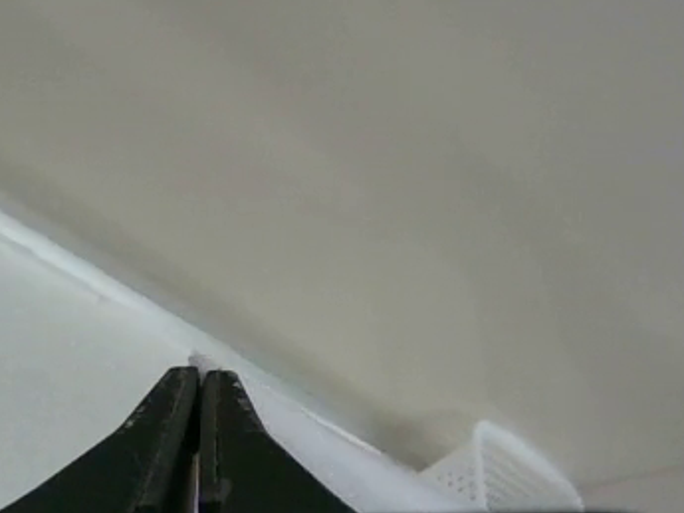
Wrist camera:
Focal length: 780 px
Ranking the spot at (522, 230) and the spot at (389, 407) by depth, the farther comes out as the spot at (389, 407).
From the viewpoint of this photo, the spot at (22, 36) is 17 in away.
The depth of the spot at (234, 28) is 17 in.
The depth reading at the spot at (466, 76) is 18 in.
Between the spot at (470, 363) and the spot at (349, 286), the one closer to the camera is the spot at (349, 286).
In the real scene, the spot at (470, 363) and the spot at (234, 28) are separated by 16 in, point to point.
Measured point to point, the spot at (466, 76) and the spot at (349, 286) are 9 in apart.
